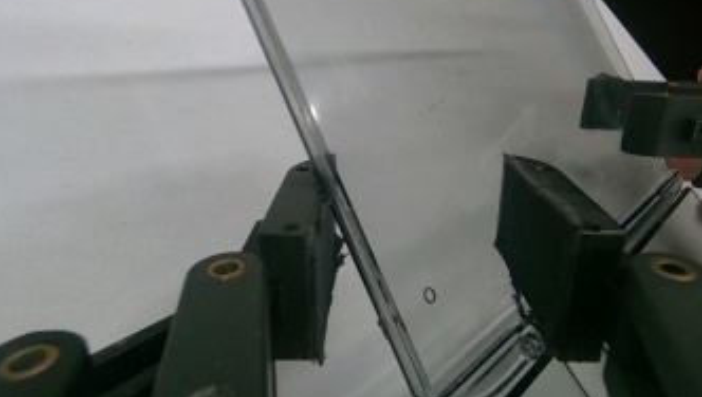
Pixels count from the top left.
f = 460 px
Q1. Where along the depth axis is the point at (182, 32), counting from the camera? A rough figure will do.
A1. 15 centimeters

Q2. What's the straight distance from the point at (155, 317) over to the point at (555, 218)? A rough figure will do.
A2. 9 centimeters

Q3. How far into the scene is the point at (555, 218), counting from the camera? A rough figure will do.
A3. 8 centimeters

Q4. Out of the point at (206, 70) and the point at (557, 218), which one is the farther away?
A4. the point at (206, 70)

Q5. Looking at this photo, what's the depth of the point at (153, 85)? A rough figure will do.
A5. 14 centimeters

